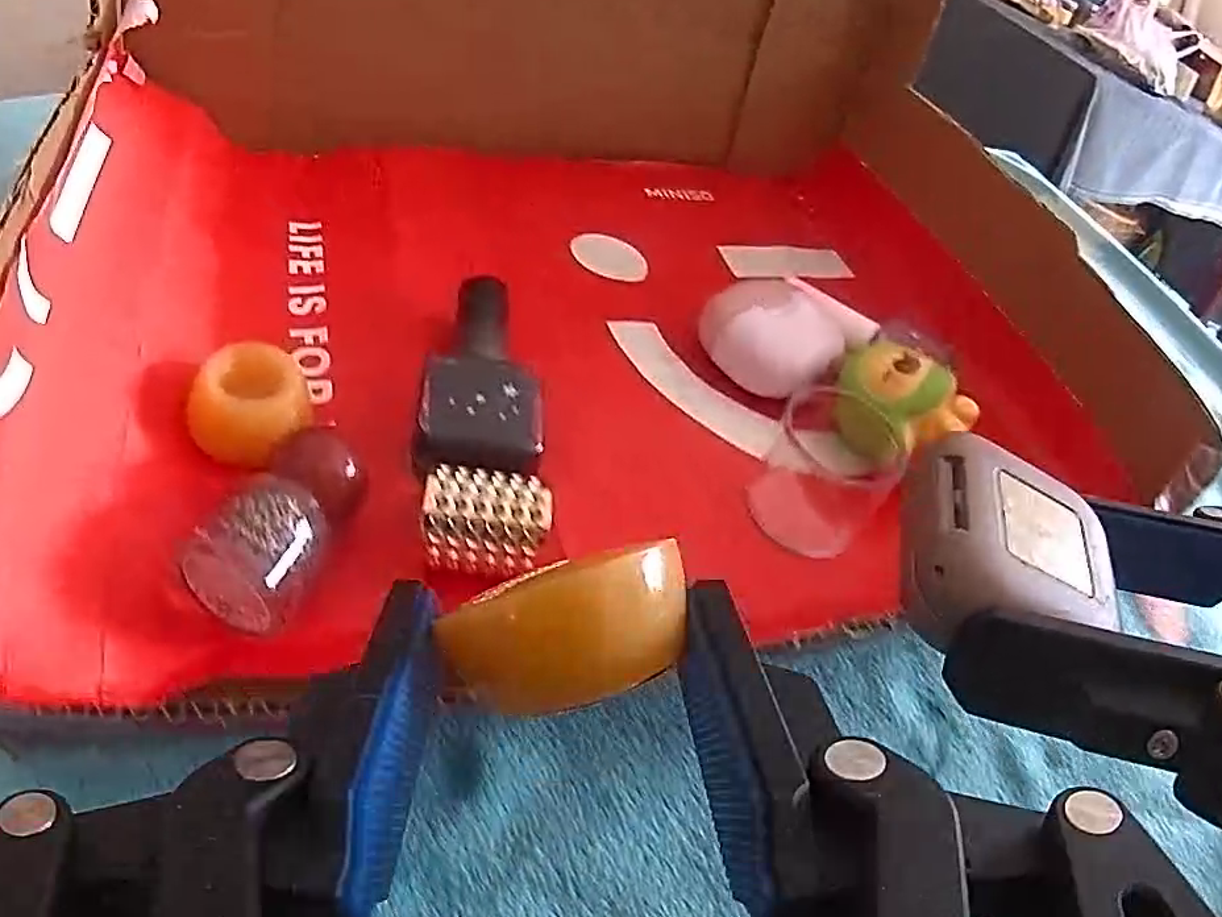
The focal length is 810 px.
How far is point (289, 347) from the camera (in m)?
0.25
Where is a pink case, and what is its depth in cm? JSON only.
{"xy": [769, 341], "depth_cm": 26.5}
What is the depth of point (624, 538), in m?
0.22
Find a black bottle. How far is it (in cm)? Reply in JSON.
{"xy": [479, 401], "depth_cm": 21.7}
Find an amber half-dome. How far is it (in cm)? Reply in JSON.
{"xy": [569, 634], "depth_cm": 10.2}
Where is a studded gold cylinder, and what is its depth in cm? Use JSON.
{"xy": [490, 522], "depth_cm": 18.7}
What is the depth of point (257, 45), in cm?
29.3
